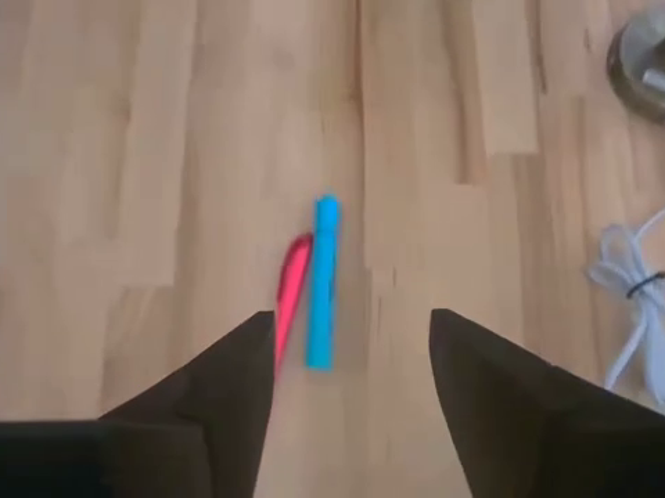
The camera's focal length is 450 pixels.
the blue marker @ column 320, row 282 z distance from camera	311 millimetres.
farther object (the point at column 275, row 101 | the point at column 297, row 404)	The point at column 275, row 101.
estimated 3D distance, the point at column 110, row 342 to the blue marker @ column 320, row 282	157 millimetres.
distance between the point at column 583, row 47 and the point at column 474, row 177	149 millimetres.
